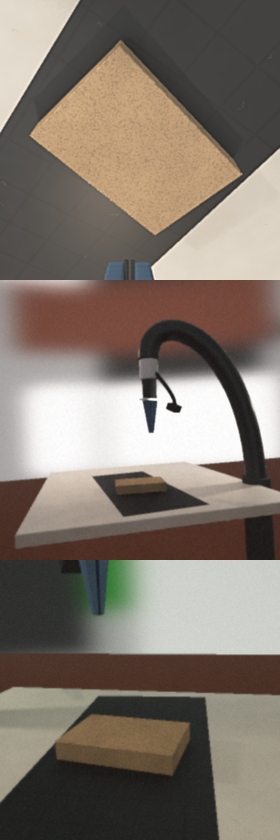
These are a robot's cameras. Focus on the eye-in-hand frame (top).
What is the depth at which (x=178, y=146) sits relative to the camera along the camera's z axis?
0.254m

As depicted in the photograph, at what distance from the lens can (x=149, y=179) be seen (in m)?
0.269

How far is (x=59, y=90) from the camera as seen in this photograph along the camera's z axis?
254mm

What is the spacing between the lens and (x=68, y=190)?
1.004ft

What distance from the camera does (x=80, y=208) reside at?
1.041ft

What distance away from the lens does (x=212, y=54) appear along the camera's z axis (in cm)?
24.5

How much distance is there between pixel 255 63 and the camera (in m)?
0.250

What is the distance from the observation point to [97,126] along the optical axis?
0.242m

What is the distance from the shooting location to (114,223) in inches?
12.95
